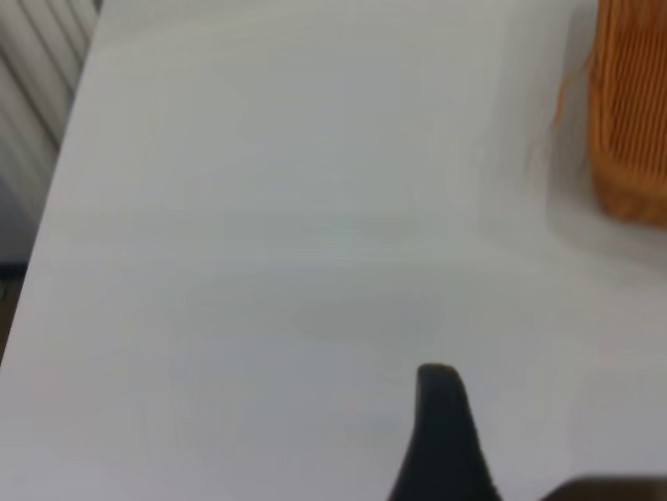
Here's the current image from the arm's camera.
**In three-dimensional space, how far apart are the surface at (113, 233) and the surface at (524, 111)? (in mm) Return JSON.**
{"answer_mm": 404}

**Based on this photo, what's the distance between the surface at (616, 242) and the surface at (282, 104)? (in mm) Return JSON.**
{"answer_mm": 338}

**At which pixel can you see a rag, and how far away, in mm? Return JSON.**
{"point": null, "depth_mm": null}

